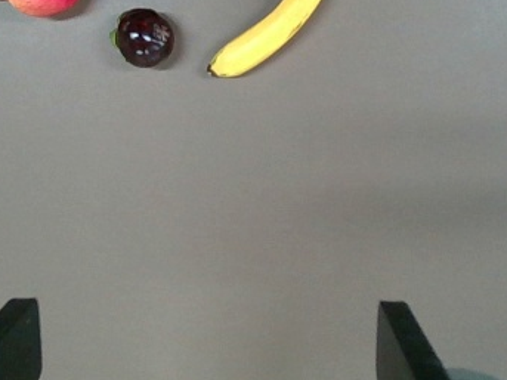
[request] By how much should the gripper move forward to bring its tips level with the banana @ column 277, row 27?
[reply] The axial distance from the jaws to the banana @ column 277, row 27 is 42.9 centimetres.
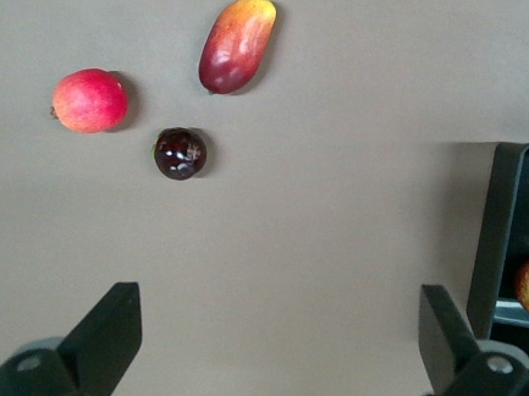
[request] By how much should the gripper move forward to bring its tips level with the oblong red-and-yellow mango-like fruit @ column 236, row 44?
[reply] The axial distance from the jaws to the oblong red-and-yellow mango-like fruit @ column 236, row 44 is 36.6 centimetres.
